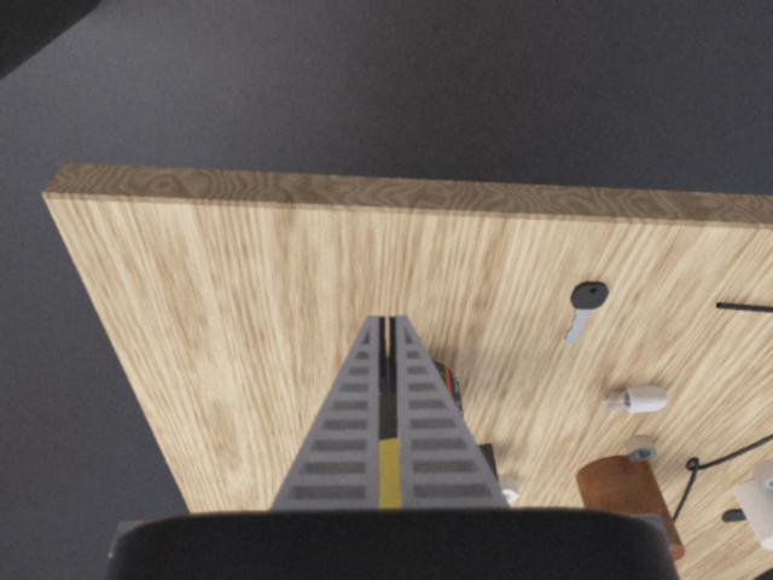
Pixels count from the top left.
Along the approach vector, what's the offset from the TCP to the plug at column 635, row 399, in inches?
Looks like 3.7 in.
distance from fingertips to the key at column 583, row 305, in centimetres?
The gap is 18.3 cm.
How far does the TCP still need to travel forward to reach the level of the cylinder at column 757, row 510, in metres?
Around 0.078 m to go.
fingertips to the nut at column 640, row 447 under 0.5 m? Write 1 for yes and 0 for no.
1
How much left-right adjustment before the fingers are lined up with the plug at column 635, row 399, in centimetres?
Best guess: 15.9 cm to the right.
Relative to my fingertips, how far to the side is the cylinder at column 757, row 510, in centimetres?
30.1 cm to the right, roughly.
